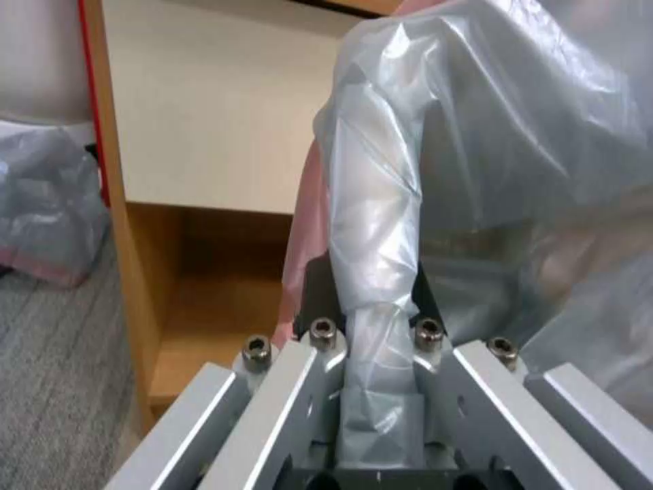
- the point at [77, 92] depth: 77 cm
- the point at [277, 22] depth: 26 cm
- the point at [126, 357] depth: 52 cm
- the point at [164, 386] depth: 42 cm
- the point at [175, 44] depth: 25 cm
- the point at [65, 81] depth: 75 cm
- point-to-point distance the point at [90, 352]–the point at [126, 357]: 5 cm
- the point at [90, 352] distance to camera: 51 cm
